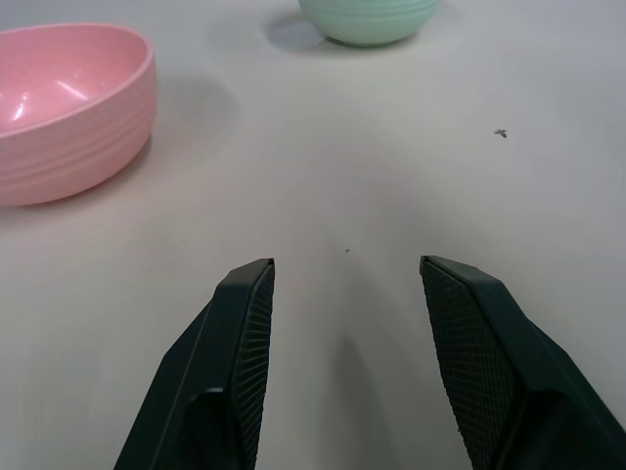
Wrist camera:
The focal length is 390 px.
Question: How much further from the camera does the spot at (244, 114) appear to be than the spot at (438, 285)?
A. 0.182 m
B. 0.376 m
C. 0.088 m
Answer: A. 0.182 m

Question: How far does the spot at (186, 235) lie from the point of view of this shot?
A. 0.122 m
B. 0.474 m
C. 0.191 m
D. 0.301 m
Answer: C. 0.191 m

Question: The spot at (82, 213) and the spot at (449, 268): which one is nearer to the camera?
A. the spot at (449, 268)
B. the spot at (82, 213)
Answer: A. the spot at (449, 268)

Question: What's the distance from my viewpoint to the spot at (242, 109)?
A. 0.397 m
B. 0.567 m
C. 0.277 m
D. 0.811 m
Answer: C. 0.277 m

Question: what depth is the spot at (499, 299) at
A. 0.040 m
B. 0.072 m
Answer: B. 0.072 m

